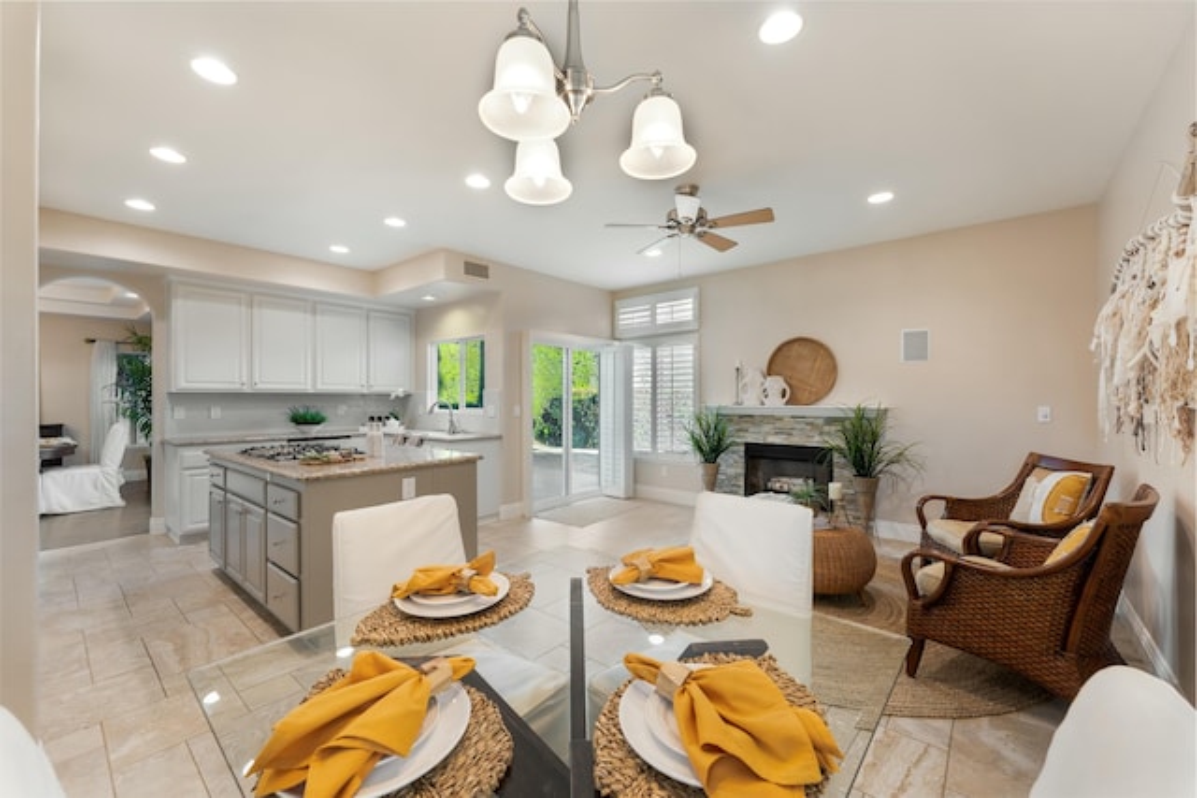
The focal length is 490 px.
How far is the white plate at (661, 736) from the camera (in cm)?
83.6
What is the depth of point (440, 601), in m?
1.413
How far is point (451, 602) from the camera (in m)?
1.367
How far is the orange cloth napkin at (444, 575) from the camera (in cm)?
144.1
